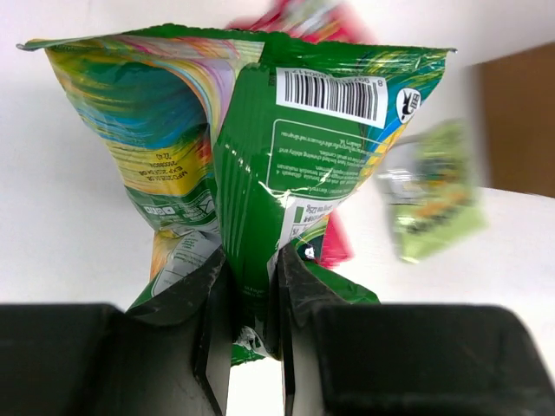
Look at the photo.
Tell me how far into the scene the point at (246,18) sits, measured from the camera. About 23.5 centimetres.
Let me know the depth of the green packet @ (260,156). About 9.6 centimetres.
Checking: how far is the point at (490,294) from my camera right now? About 32.9 centimetres.
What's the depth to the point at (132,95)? About 10.3 centimetres.
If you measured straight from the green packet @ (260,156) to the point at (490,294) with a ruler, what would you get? About 33.2 centimetres.
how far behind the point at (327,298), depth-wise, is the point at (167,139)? About 3.6 centimetres.
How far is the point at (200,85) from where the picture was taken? About 9.7 centimetres.
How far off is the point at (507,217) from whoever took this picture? About 31.3 centimetres.
